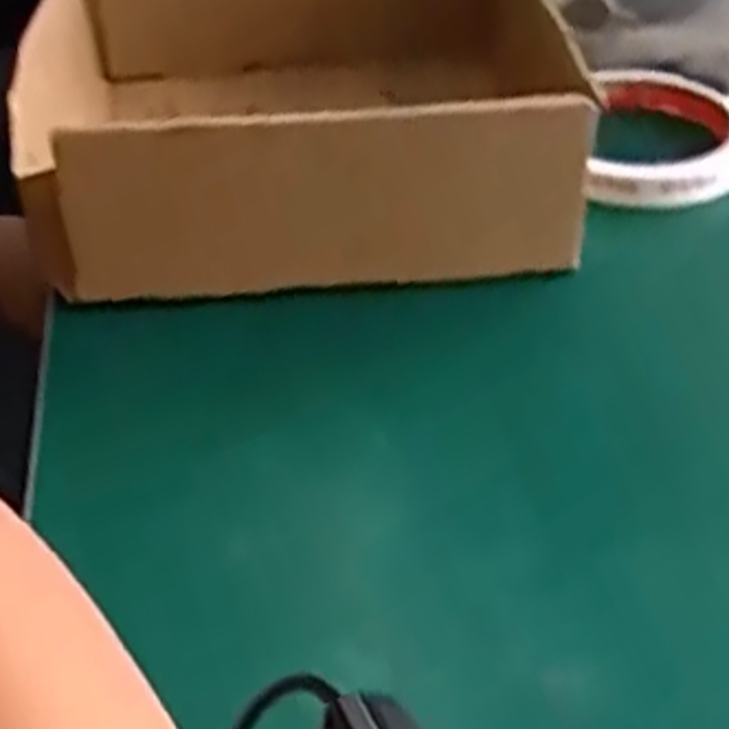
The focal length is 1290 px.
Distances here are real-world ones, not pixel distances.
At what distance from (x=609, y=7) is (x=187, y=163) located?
22.5 centimetres

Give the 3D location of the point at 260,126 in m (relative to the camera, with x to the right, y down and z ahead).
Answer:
(-0.035, -0.079, 0.424)

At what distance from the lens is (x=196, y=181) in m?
0.449

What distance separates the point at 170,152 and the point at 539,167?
129 mm

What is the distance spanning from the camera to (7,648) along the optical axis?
0.930 feet

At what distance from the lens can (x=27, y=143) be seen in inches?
18.96

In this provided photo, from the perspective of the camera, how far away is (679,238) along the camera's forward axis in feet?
1.678

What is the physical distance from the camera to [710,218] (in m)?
0.520

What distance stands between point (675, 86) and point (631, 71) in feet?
0.068

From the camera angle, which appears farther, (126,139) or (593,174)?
(593,174)

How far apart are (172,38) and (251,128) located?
0.178 m

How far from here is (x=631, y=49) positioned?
22.83 inches

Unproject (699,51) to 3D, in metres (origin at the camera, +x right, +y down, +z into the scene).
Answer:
(0.153, -0.143, 0.578)

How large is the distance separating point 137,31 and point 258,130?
0.176 meters

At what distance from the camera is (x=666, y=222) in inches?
19.99

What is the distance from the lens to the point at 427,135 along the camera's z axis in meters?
0.441

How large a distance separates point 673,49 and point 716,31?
0.88 inches

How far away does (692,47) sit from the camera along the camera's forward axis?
1.891 feet

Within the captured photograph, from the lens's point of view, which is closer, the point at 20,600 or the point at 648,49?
the point at 20,600

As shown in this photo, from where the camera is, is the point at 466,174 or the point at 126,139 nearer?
the point at 126,139

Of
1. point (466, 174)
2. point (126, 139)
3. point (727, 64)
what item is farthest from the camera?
point (727, 64)

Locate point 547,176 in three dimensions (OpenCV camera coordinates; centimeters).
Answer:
(6.5, -6.7, 45.4)

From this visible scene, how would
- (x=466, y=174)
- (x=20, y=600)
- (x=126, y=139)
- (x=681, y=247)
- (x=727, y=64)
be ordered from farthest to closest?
1. (x=727, y=64)
2. (x=681, y=247)
3. (x=466, y=174)
4. (x=126, y=139)
5. (x=20, y=600)
